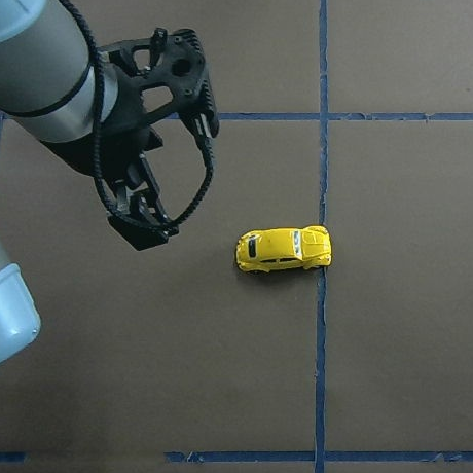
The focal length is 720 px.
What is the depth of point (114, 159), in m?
0.545
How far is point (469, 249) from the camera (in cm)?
84.1
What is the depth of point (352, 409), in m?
0.772
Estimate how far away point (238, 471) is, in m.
0.749
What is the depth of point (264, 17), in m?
0.946
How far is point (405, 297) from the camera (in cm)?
81.9
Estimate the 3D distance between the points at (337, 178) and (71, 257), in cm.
32.3
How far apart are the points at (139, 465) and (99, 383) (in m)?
0.100
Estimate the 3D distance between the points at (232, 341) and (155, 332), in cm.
8.6
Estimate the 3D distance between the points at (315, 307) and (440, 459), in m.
0.209
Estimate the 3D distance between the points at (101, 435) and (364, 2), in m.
0.621
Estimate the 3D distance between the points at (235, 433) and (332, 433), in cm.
10.3
